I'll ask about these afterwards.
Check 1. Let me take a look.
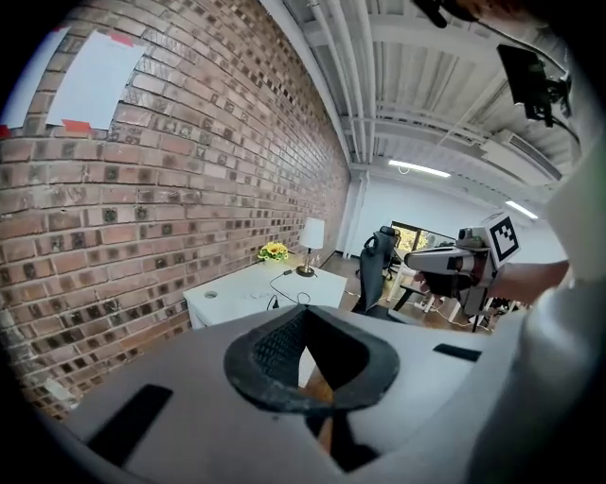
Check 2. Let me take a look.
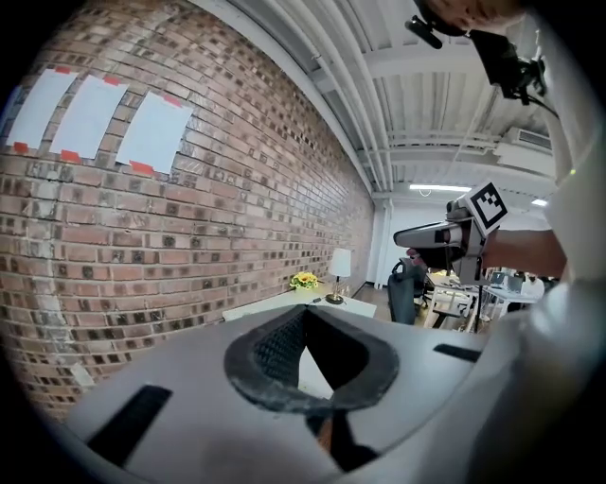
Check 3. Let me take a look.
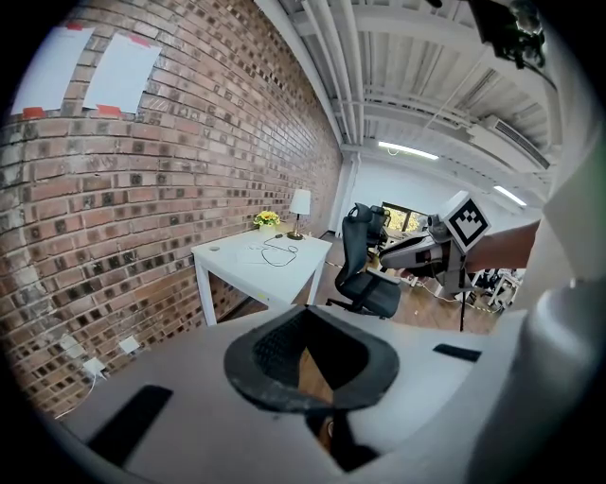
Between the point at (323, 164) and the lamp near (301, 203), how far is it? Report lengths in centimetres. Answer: 175
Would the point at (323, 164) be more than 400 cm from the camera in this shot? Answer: No.
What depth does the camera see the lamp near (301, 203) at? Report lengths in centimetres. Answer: 102
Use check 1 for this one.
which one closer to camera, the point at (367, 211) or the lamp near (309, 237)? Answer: lamp near (309, 237)
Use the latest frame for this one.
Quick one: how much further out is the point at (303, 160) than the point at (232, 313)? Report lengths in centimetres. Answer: 49
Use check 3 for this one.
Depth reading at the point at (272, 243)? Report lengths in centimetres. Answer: 93
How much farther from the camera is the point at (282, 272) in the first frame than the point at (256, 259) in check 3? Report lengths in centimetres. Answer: 24
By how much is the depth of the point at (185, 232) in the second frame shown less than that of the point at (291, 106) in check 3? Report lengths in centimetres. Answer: 55
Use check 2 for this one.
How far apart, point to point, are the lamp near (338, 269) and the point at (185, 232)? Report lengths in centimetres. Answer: 86
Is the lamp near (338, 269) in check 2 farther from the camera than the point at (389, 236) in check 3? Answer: No.
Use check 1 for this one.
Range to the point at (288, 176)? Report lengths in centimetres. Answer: 106
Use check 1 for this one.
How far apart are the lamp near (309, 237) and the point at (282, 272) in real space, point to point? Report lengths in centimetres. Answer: 30
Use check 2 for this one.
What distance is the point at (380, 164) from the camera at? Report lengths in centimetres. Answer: 206
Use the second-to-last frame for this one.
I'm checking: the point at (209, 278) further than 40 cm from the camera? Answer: Yes.
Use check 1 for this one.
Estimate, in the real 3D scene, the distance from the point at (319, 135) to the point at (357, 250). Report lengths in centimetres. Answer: 343
